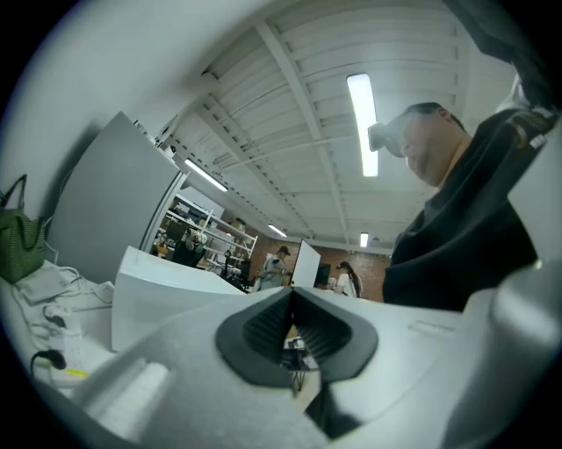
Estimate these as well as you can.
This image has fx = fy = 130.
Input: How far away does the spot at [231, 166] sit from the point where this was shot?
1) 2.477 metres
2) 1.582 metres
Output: 1
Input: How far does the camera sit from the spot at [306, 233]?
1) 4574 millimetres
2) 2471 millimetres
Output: 1
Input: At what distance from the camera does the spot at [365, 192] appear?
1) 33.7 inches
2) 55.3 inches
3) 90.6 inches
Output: 3
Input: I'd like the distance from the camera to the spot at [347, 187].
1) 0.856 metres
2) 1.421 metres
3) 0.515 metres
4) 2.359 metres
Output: 4
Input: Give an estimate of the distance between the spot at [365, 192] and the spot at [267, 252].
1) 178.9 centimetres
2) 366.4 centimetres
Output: 2
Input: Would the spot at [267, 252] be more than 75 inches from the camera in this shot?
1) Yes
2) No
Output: 1
